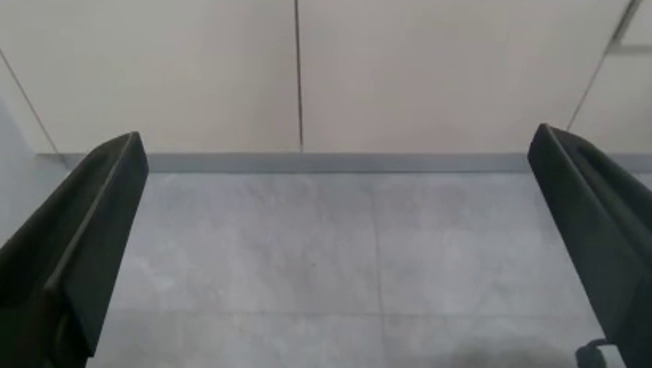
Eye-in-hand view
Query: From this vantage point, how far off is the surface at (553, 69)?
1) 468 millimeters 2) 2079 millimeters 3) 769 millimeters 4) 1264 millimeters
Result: 3
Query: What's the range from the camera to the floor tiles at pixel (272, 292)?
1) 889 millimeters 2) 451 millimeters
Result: 1
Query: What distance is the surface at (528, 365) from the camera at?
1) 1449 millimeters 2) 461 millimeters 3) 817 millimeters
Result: 3
